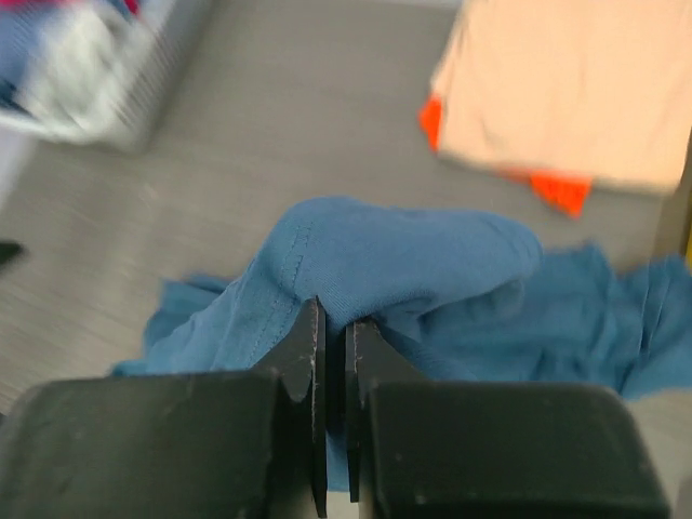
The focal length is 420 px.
<question>Guess how far point 237,135 is from the lens.</question>
<answer>57.1 centimetres.</answer>
<question>Say which is more distant from the camera: point 666,378 or point 662,214.</question>
<answer>Point 662,214.</answer>
<question>Need the closer of point 151,262 and point 582,168 to the camera.</question>
<answer>Point 582,168.</answer>
<question>Depth estimate for point 151,50, please.</question>
<answer>53.3 centimetres.</answer>
<question>So how far away from us is point 35,204 in this picture?</question>
<answer>61.1 centimetres.</answer>
